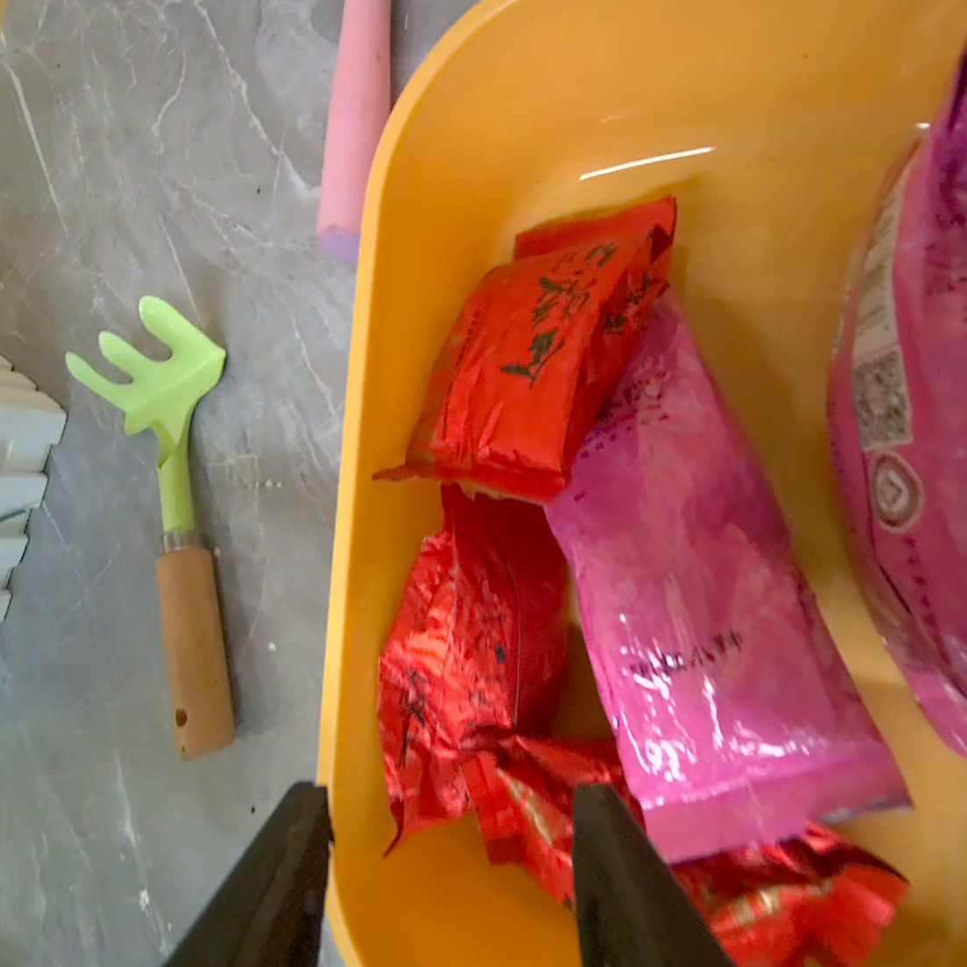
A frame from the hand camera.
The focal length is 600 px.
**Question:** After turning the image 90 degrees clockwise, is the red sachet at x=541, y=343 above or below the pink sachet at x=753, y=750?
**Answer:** above

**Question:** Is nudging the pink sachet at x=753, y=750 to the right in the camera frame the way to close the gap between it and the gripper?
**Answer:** no

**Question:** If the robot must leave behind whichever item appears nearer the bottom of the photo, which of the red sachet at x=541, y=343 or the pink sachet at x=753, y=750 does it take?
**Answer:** the red sachet

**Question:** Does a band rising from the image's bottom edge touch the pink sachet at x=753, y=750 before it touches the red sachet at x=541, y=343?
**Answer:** yes

